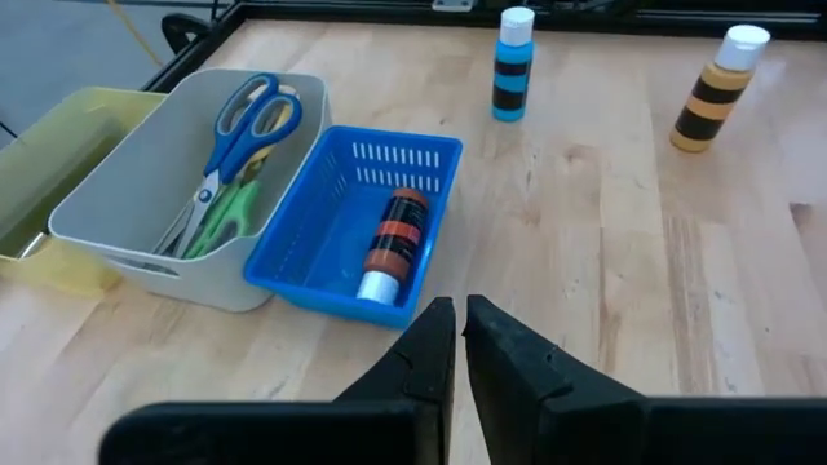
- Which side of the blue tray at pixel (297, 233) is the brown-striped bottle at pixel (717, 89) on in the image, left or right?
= right
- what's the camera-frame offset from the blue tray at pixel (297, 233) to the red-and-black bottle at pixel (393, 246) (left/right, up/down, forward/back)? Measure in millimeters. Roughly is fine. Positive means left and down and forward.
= (-72, 9, -17)
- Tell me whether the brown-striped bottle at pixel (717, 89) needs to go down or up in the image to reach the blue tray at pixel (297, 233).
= down
